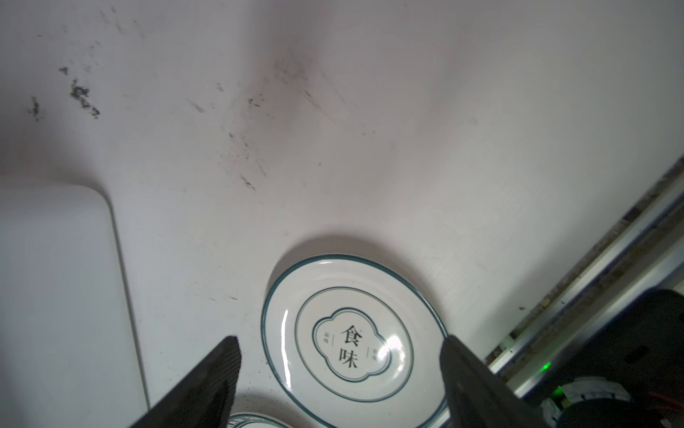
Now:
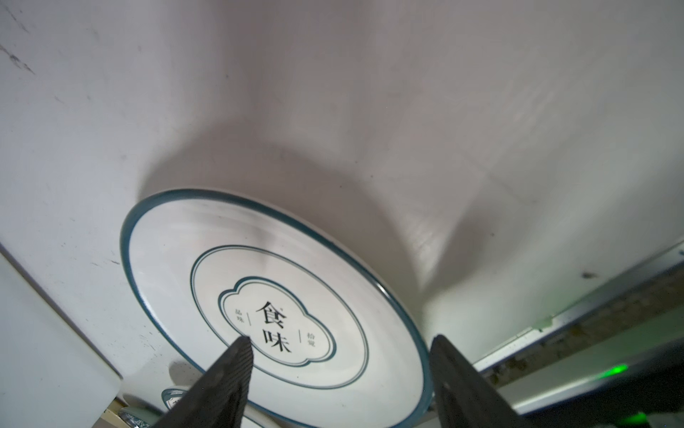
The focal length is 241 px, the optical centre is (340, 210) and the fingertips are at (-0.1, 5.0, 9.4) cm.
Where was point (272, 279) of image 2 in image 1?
[360, 308]
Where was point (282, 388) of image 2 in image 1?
[343, 405]
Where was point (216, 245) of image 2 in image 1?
[325, 287]
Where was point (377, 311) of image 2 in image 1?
[425, 327]
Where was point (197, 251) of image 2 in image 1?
[311, 293]
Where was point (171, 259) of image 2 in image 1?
[291, 301]
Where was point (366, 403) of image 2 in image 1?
[406, 409]
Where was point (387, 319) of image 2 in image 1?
[431, 334]
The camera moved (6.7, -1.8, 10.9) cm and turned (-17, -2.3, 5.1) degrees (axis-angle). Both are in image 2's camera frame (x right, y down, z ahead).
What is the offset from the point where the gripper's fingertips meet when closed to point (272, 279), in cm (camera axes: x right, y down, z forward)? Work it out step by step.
In image 1: (360, 308)
Lens distortion: small
Corrected for the turn = (360, 308) rotated by (17, 2.3, -5.1) degrees = (373, 230)
Parallax in x = 373 - 272 = 101 px
Pixels from centre = 373 - 340 = 33 px
Depth = (focal length * move right - pixels from centre * move ahead) / parallax = (241 * 6.7 - 33 * 10.9) / 101 = (1614.7 - 359.7) / 101 = 1255 / 101 = 12.4 cm
Right of the camera ~ -3.5 cm
Down from the camera ~ 3.3 cm
Offset = (right, down, depth) - fingertips = (-3.5, 3.3, 12.4) - (-0.1, 5.0, 9.4) = (-3.4, -1.7, 3.0) cm
Would closing now pinch that exact spot? no
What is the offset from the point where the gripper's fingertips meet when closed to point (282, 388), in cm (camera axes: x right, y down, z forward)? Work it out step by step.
In image 1: (343, 405)
Lens distortion: small
Corrected for the turn = (343, 405) rotated by (17, 2.3, -5.1) degrees = (363, 306)
Parallax in y = 306 - 388 = -82 px
Pixels from centre = 306 - 210 = 96 px
Depth = (focal length * move down - pixels from centre * move ahead) / parallax = (241 * (-1.8) - 96 * 10.9) / (-82) = (-433.8 - 1046.4) / (-82) = -1480.2 / (-82) = 18.1 cm
Right of the camera ~ -4.4 cm
Down from the camera ~ 12.6 cm
Offset = (right, down, depth) - fingertips = (-4.4, 12.6, 18.1) - (-0.1, 5.0, 9.4) = (-4.3, 7.6, 8.7) cm
Would closing now pinch that exact spot? no
